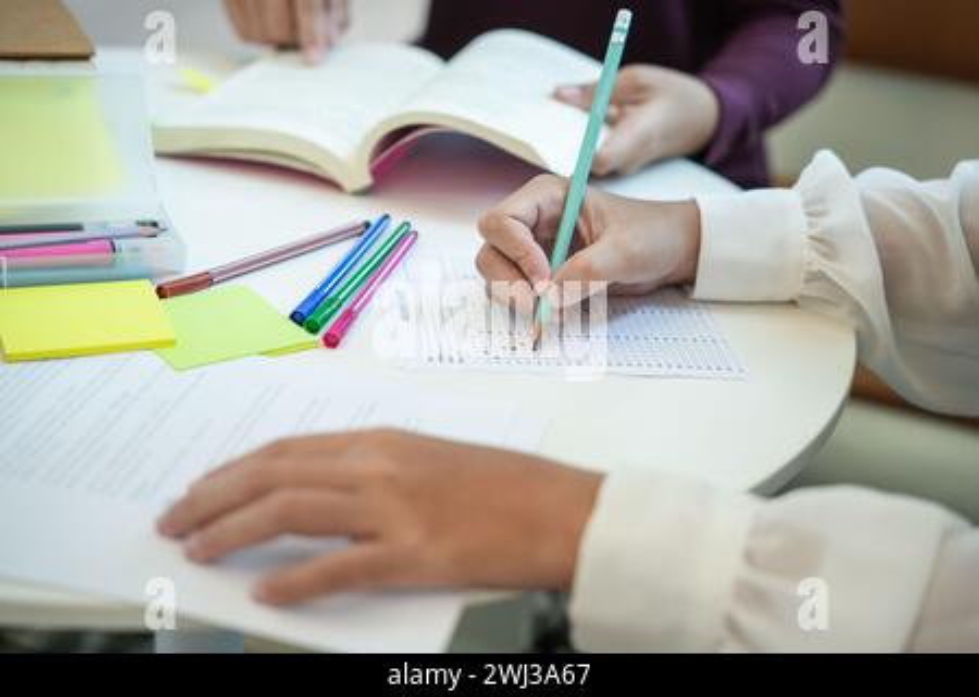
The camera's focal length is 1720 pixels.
[request] In three-dimensional space, how far apart are point [692, 112] and the printed worksheet seen at [571, 343], in centimetres? Leave out the unit.
[reply] 30.8
[request] For point [943, 262] and point [692, 112], which is farther from the camera?
[reply] point [692, 112]
[request] Please report the distance between the lens and the printed worksheet seen at [571, 343]. (in centimetres) Leave out the unit.
[reply] 81.2
[request] what depth is point [216, 393] at
(in centimetres) Leave out the unit.
[reply] 74.5
